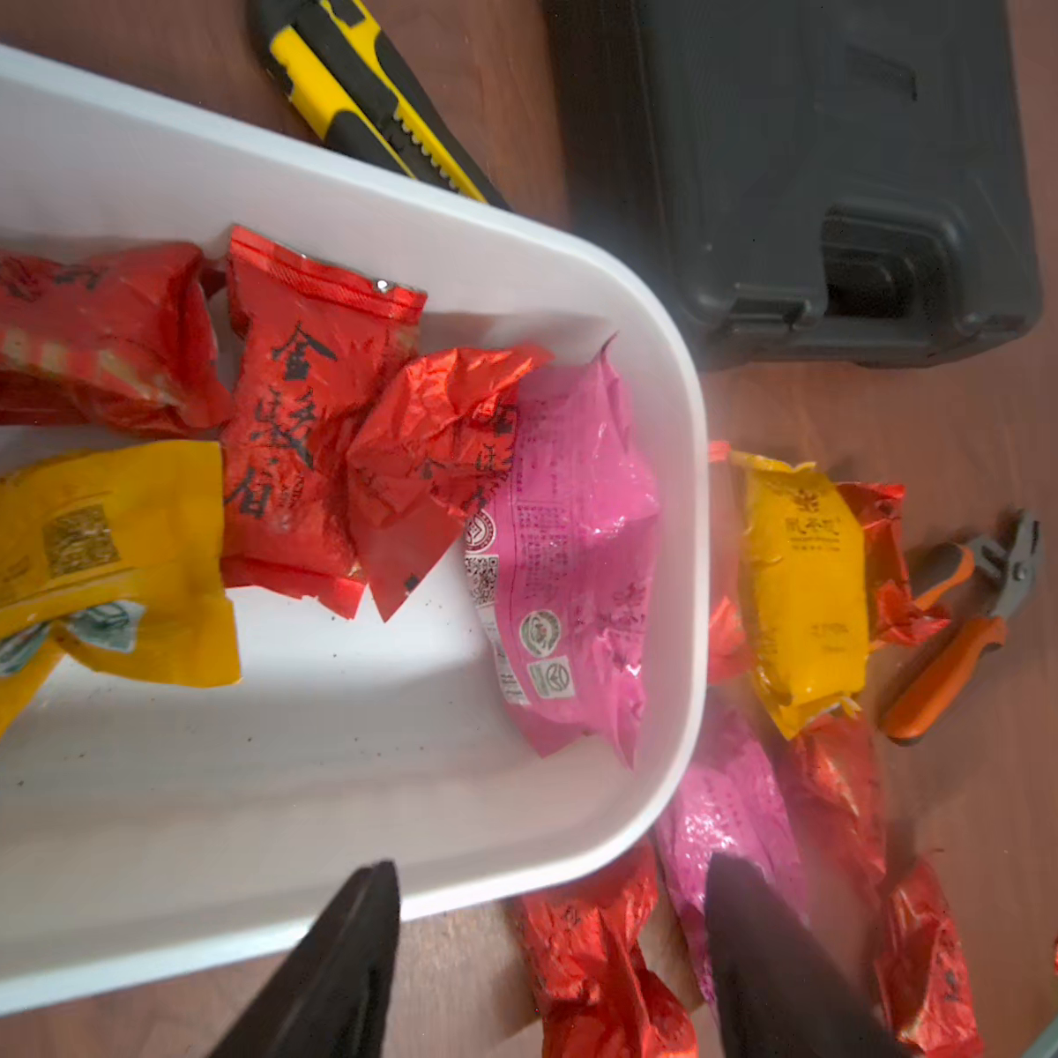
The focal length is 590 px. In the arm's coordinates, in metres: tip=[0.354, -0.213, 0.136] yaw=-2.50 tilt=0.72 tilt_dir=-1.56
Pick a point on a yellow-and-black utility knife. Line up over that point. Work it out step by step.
Yellow-and-black utility knife: at (338, 68)
Spot straight below the gripper: (395, 733)
Error right in the picture ≈ -0.026 m
Error up in the picture ≈ 0.199 m
Picture right, in the arm's axes = (cos(yaw), sin(yaw)) = (cos(-2.50), sin(-2.50)) = (-0.801, -0.598)
Picture up, in the arm's axes = (-sin(yaw), cos(yaw)) = (0.598, -0.801)
Move = error right * picture right + error up * picture up = -0.026 * (-0.801, -0.598) + 0.199 * (0.598, -0.801) = (0.140, -0.144) m
Target = tip + move = (0.354, -0.213) + (0.140, -0.144) = (0.494, -0.357) m
Length of the move = sqrt(0.140^2 + (-0.144)^2) = 0.201 m
Already lined up (within 0.02 m)? 0.201 >= 0.02, so no
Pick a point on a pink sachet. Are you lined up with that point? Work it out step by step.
Pink sachet: at (562, 541)
Spot straight below the gripper: (395, 733)
Error right in the picture ≈ 0.041 m
Error up in the picture ≈ 0.059 m
Picture right, in the arm's axes = (cos(yaw), sin(yaw)) = (cos(-2.50), sin(-2.50)) = (-0.801, -0.598)
Picture up, in the arm's axes = (-sin(yaw), cos(yaw)) = (0.598, -0.801)
Move = error right * picture right + error up * picture up = 0.041 * (-0.801, -0.598) + 0.059 * (0.598, -0.801) = (0.002, -0.072) m
Target = tip + move = (0.354, -0.213) + (0.002, -0.072) = (0.356, -0.285) m
Length of the move = sqrt(0.002^2 + (-0.072)^2) = 0.072 m
Lined up (within 0.02 m)? 0.072 >= 0.02, so no
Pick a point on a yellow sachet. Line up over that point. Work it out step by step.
Yellow sachet: at (802, 545)
Spot straight below the gripper: (395, 733)
Error right in the picture ≈ 0.160 m
Error up in the picture ≈ 0.062 m
Picture right, in the arm's axes = (cos(yaw), sin(yaw)) = (cos(-2.50), sin(-2.50)) = (-0.801, -0.598)
Picture up, in the arm's axes = (-sin(yaw), cos(yaw)) = (0.598, -0.801)
Move = error right * picture right + error up * picture up = 0.160 * (-0.801, -0.598) + 0.062 * (0.598, -0.801) = (-0.091, -0.145) m
Target = tip + move = (0.354, -0.213) + (-0.091, -0.145) = (0.263, -0.358) m
Length of the move = sqrt((-0.091)^2 + (-0.145)^2) = 0.171 m
Already lined up (within 0.02 m)? 0.171 >= 0.02, so no
